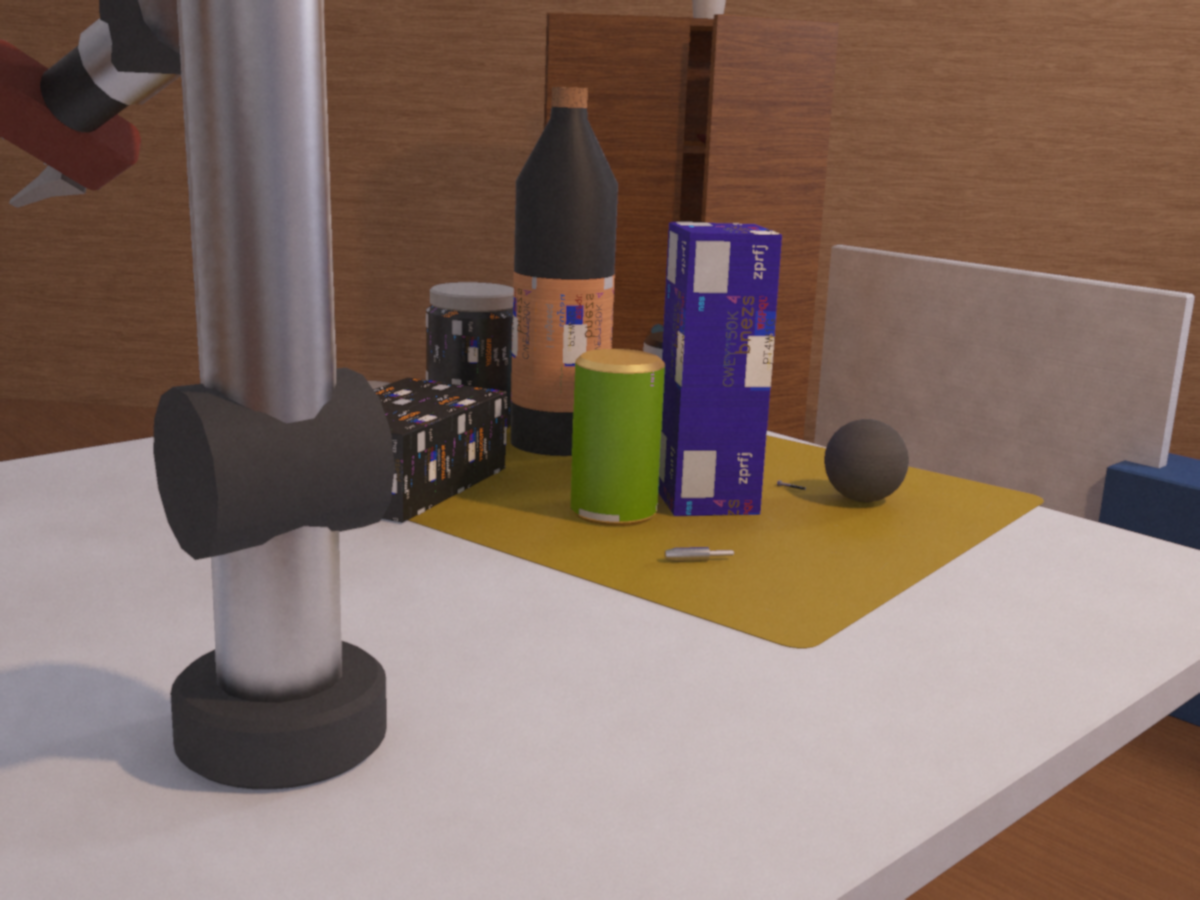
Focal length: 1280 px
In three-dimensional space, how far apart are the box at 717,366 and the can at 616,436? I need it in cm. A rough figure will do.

approximately 9 centimetres

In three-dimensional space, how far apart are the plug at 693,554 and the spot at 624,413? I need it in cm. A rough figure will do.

approximately 12 centimetres

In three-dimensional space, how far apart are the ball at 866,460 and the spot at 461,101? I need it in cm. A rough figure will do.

approximately 307 centimetres

